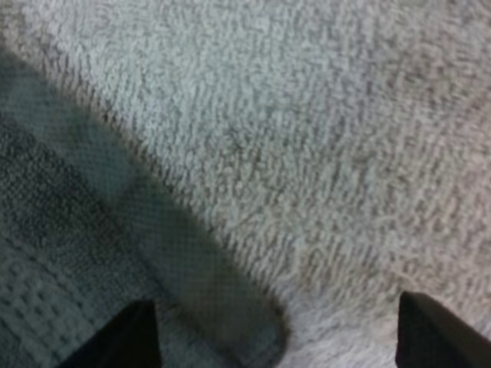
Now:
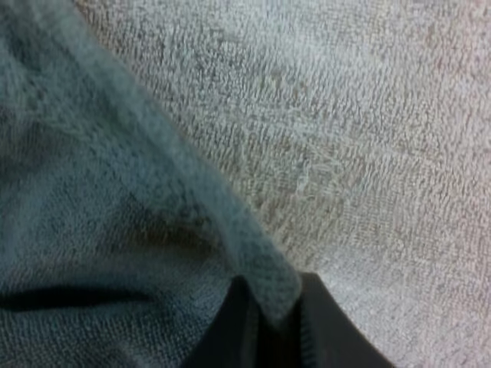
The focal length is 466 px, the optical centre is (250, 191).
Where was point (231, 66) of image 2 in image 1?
[287, 151]
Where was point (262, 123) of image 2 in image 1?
[333, 238]
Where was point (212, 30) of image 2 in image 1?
[258, 94]
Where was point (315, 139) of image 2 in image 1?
[417, 267]
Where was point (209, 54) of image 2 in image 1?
[253, 132]
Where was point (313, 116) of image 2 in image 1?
[416, 233]
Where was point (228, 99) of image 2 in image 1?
[280, 200]
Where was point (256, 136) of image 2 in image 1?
[322, 257]
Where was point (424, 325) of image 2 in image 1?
out of view
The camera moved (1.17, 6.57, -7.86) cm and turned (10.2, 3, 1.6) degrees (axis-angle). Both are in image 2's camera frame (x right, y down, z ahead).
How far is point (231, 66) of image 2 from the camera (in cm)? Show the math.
Same point in image 1: (287, 151)
Lens distortion: small
Without the rotation = (287, 151) rotated by (-10.2, -3, -1.6) degrees = (263, 234)
Shift in y = 234 − 66 = 168 px
Pixels from centre = 234 − 191 = 43 px
Depth = (focal length × move down − pixels from centre × move ahead) ÷ shift = (466 × 6.57 − 43 × (-7.86)) ÷ 168 = (3061.62 − (-337.98)) ÷ 168 = 3399.6 ÷ 168 = 20.2 cm
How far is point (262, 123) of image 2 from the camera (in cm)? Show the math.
Same point in image 1: (333, 238)
Lens distortion: small
Without the rotation = (333, 238) rotated by (-10.2, -3, -1.6) degrees = (313, 321)
Shift in y = 321 − 123 = 198 px
Pixels from centre = 321 − 191 = 130 px
Depth = (focal length × move down − pixels from centre × move ahead) ÷ shift = (466 × 6.57 − 130 × (-7.86)) ÷ 198 = (3061.62 − (-1021.8)) ÷ 198 = 4083.42 ÷ 198 = 20.6 cm
